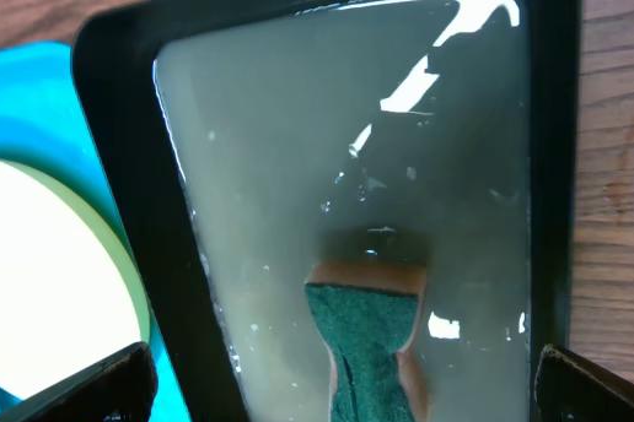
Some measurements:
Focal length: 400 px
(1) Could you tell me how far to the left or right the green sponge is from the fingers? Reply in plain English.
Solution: It comes to 0.9 cm to the right.
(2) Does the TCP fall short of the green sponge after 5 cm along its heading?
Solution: yes
